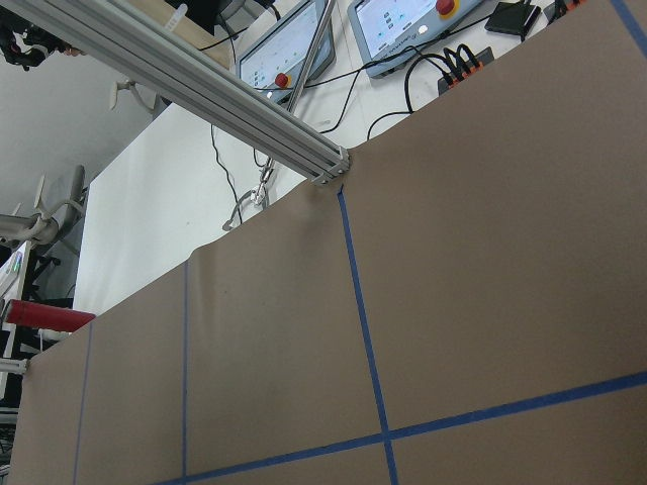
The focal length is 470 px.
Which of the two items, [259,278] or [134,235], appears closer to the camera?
[259,278]

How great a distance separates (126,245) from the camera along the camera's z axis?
4.561ft

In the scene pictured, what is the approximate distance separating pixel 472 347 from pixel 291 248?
1.096 ft

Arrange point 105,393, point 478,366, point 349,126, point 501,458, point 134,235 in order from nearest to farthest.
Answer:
point 501,458 → point 478,366 → point 349,126 → point 105,393 → point 134,235

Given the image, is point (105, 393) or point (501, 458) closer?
point (501, 458)

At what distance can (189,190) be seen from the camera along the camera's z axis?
48.51 inches

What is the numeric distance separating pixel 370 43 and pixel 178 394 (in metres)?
0.728

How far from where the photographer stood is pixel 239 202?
40.96 inches

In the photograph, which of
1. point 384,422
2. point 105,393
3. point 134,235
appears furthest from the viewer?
point 134,235

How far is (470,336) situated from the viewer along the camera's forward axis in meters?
0.505

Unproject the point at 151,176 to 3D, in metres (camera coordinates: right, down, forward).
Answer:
(-0.526, -0.196, 1.416)

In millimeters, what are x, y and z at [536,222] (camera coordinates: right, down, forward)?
(223, -19, 493)

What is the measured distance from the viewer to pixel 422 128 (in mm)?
632

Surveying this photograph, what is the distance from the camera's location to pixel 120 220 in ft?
4.822

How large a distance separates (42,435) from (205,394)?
666 mm

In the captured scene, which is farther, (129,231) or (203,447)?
(129,231)

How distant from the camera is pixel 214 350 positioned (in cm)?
79.6

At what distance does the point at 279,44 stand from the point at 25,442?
1.196 metres

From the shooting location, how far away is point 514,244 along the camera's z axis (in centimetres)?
50.3

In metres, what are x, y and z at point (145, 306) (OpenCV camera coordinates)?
(-0.383, 0.140, 0.997)

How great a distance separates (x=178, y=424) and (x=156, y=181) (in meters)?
0.797

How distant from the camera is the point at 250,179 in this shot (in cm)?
106.0

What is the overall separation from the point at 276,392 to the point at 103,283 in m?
0.963
